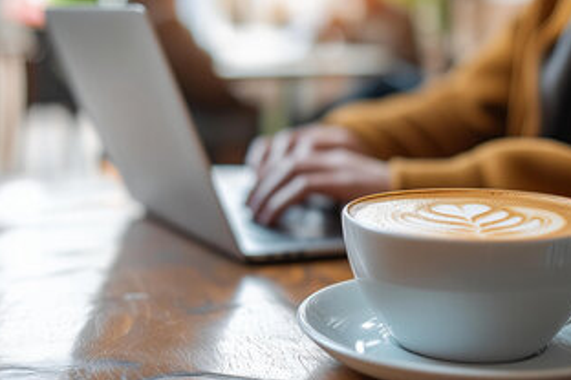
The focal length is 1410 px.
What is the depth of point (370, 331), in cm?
69.0
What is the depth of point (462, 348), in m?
0.640
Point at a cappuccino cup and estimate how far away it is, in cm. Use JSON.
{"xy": [485, 267], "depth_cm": 61.9}
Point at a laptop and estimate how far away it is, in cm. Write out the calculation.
Position in the image: (171, 141)
Edges: (50, 10), (280, 258)
Apparent span = √((280 − 50)² + (258 − 10)²) = 338 px
Actual span ≈ 22.4 cm
Depth = focal length × actual span ÷ apparent span = 1410 × 22.4 ÷ 338 = 93.4 cm
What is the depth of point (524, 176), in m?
0.877
